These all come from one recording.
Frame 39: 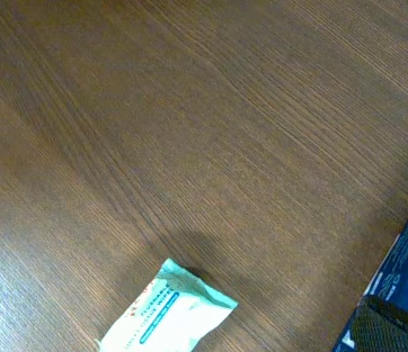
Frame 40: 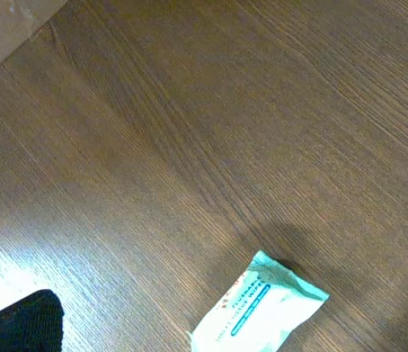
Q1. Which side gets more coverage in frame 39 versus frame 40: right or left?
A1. right

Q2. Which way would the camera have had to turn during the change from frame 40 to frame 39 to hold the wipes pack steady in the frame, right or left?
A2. left

